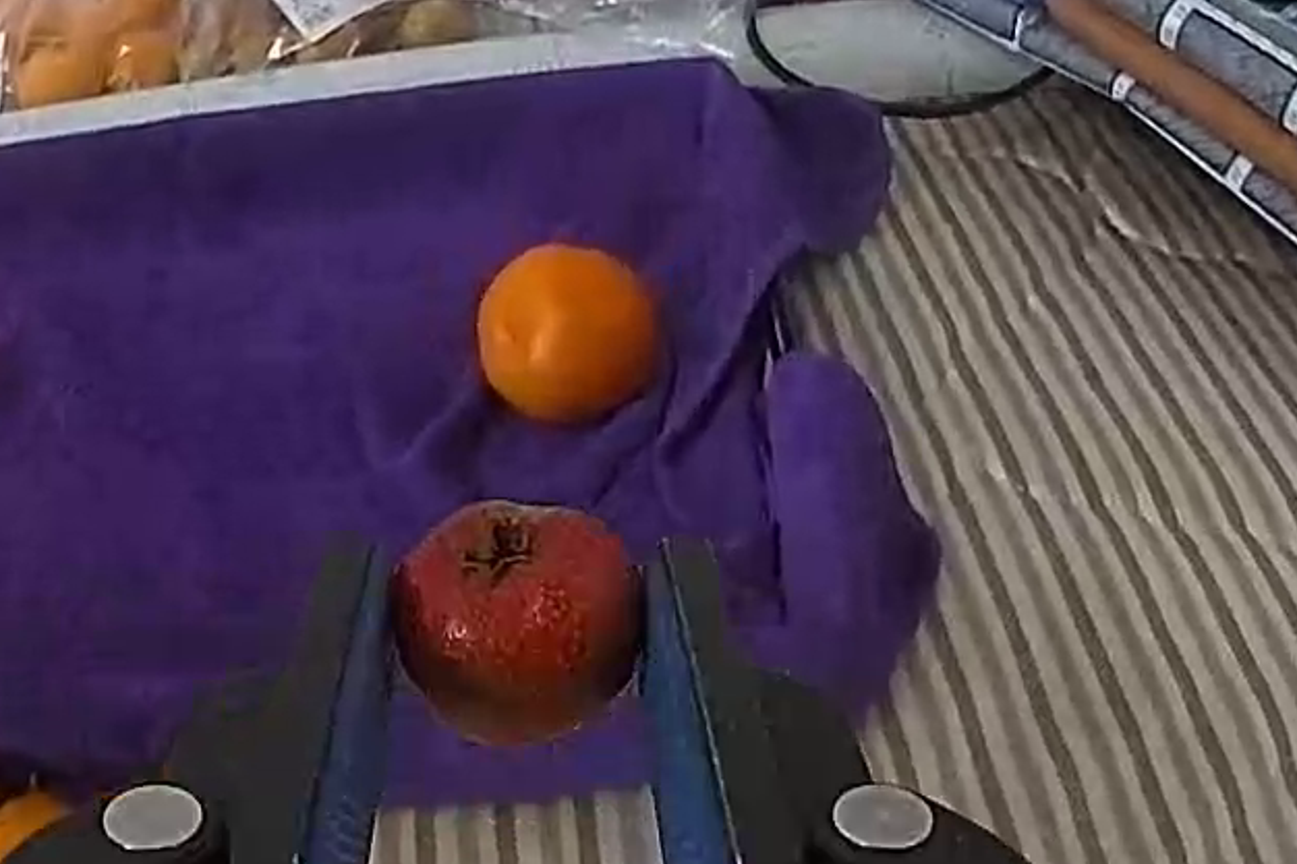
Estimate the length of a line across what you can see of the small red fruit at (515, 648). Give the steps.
True size ≈ 2.3 cm
Opposite edges: (515, 504), (515, 744)
Apparent size = 744 - 504 = 240 px
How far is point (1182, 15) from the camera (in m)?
0.305
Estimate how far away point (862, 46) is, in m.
0.393
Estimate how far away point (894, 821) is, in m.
0.074
